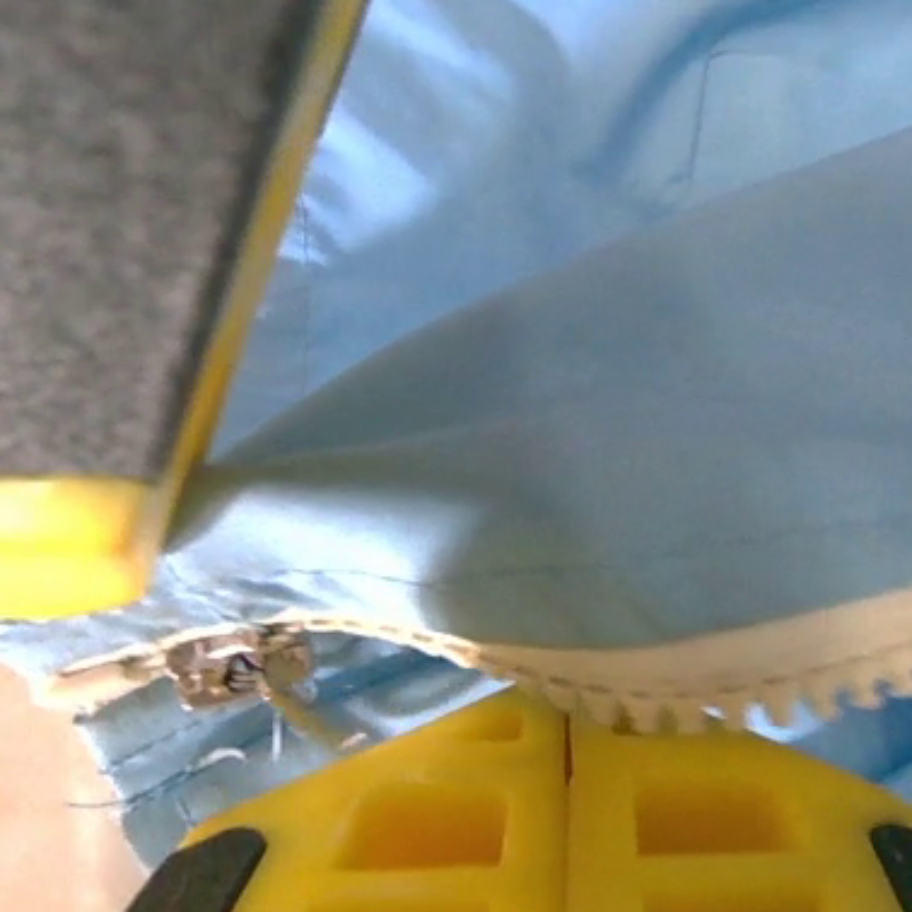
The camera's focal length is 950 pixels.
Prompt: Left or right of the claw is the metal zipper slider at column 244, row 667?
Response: Left.

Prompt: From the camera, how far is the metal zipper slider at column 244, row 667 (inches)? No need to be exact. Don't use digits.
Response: Four inches.

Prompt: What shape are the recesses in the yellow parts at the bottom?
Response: They are roughly rectangular with rounded corners.

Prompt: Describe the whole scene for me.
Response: A close-up of shiny light blue fabric with a beige toothed zipper edge running across the lower part. Yellow gripper-like parts with recesses sit at the bottom, and a blurry grey, yellow-edged object fills the upper left. A patch of pale peach surface shows at the lower left.

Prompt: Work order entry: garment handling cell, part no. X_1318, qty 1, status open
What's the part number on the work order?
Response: X_1318

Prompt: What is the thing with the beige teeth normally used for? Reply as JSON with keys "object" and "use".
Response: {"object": "zipper", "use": "opening and closing a garment or bag by joining two fabric edges"}

